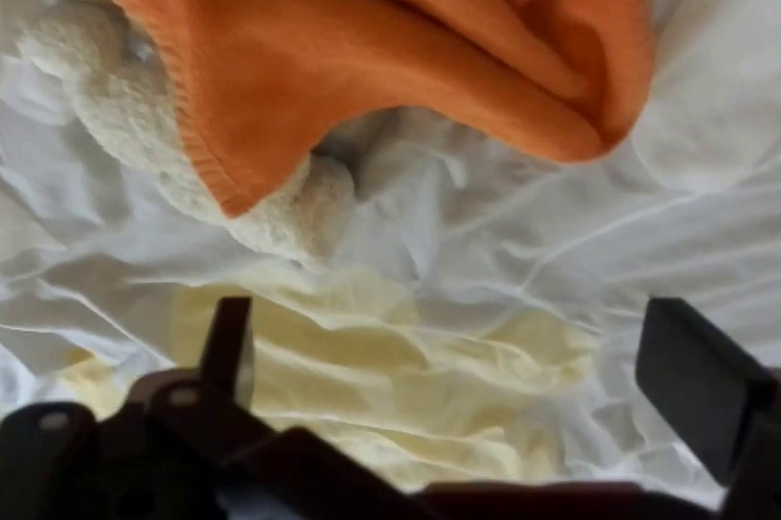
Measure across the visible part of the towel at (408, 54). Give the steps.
Physical size ≈ 21.7 cm
Edges: (159, 54), (655, 54)
Size in the image = 655 − 159 = 496 px
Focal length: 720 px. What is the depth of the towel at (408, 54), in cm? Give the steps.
Distance from the camera = focal length × physical size / size in the image = 720 × 21.7 / 496 = 31.5 cm
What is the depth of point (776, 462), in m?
0.091
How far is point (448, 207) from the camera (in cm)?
44.0
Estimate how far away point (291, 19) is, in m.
0.276
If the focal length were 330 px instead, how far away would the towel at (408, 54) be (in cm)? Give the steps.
Distance from the camera = focal length × physical size / size in the image = 330 × 21.7 / 496 = 14.4 cm
